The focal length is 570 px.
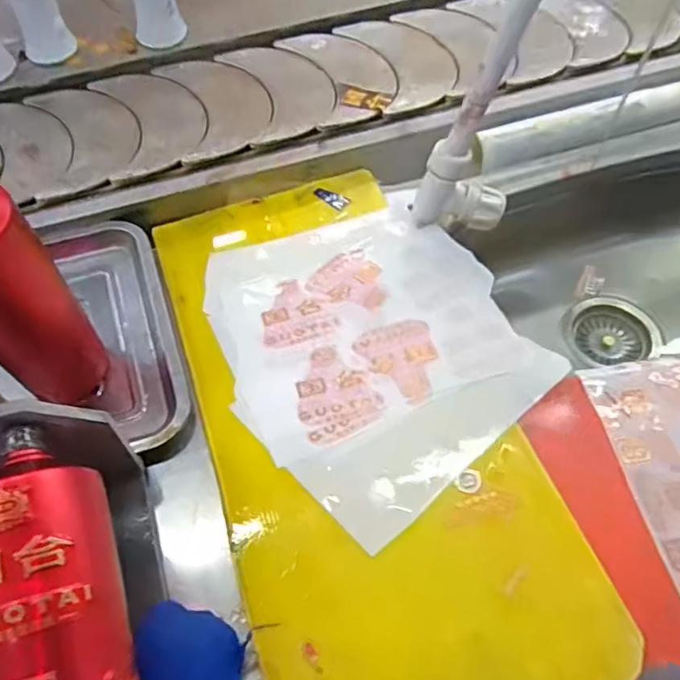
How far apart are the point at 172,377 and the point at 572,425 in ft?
1.07

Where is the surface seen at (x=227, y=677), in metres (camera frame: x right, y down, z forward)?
(-0.070, 0.209, 0.333)

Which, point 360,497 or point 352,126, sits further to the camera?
point 352,126

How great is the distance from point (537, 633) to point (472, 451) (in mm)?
133

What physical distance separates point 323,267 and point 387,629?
0.34 metres

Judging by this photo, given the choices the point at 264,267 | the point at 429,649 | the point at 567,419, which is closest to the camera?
the point at 429,649

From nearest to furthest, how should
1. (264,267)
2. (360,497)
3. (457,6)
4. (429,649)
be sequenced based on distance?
(429,649), (360,497), (264,267), (457,6)

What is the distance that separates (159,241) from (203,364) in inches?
6.61

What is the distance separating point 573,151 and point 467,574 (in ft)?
1.62

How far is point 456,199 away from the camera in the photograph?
0.55 metres

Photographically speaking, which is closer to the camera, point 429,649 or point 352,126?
point 429,649

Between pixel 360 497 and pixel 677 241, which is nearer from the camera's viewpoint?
pixel 360 497

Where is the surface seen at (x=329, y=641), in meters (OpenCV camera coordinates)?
(-0.007, 0.200, 0.364)

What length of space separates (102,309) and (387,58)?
46.6cm

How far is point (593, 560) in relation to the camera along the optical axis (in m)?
0.40

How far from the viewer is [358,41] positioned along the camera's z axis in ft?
2.44

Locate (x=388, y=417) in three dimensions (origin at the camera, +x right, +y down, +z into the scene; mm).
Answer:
(39, 64, 468)

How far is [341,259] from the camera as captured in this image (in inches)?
22.50

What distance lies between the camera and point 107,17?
2.684ft

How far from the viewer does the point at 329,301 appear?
544 mm

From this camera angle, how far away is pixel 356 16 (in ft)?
2.54

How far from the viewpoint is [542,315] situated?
0.71 m

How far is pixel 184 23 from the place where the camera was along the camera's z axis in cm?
72.2
